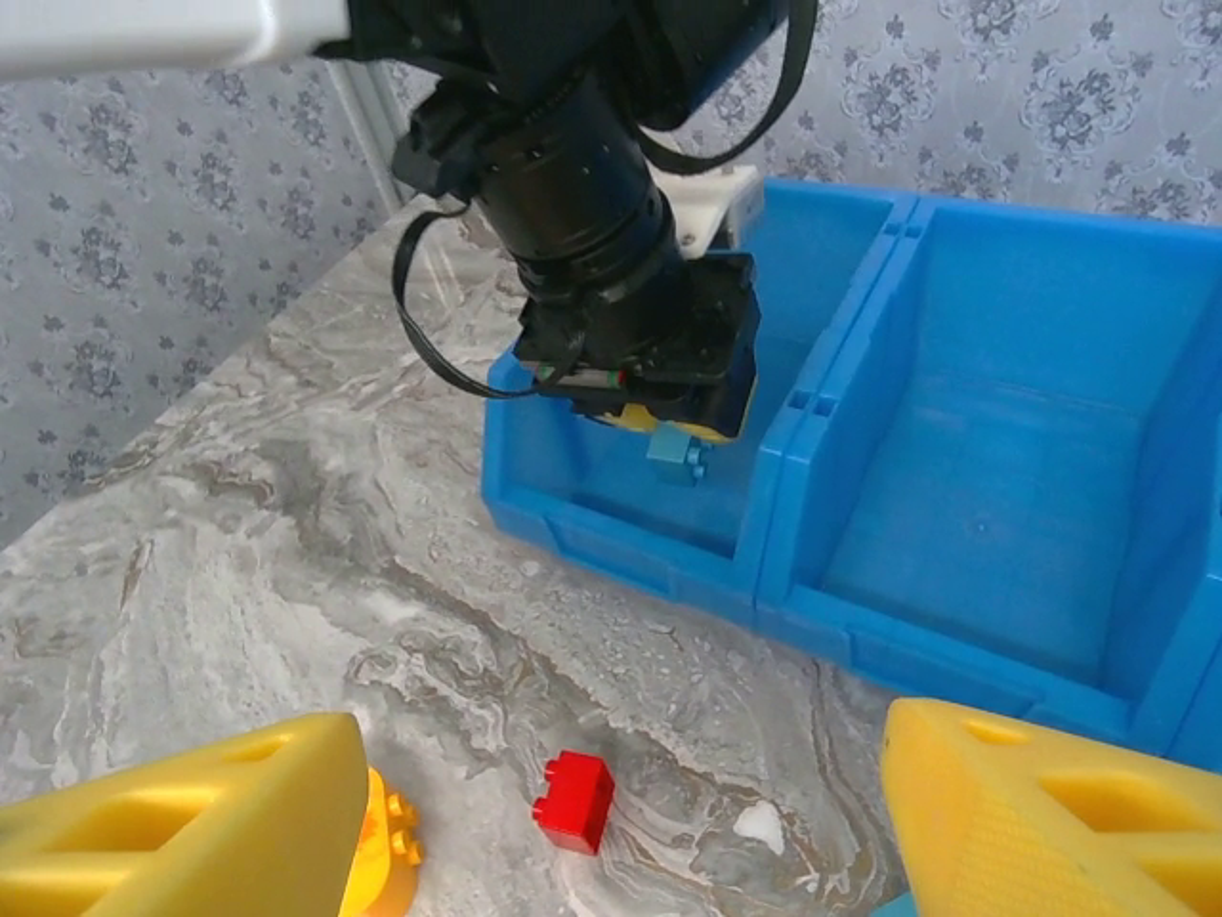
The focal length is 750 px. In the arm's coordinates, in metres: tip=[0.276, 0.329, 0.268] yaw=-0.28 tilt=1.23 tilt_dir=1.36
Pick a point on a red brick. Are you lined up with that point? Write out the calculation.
Red brick: at (575, 799)
Going straight down, the gripper lands: below the image
Gap right in the image ≈ -0.059 m
Gap up in the image ≈ 0.074 m
Image right, in the arm's axes = (cos(yaw), sin(yaw)) = (cos(-0.28), sin(-0.28)) = (0.961, -0.276)
Image up, in the arm's axes = (-sin(yaw), cos(yaw)) = (0.276, 0.961)
Move = gap right × image right + gap up × image up = -0.059 × (0.961, -0.276) + 0.074 × (0.276, 0.961) = (-0.036, 0.087) m
New position = tip + move = (0.276, 0.329) + (-0.036, 0.087) = (0.240, 0.416) m
Distance to move = √((-0.036)² + 0.087²) = 0.094 m
Lined up (within 0.02 m)? 0.094 ≥ 0.02, so no
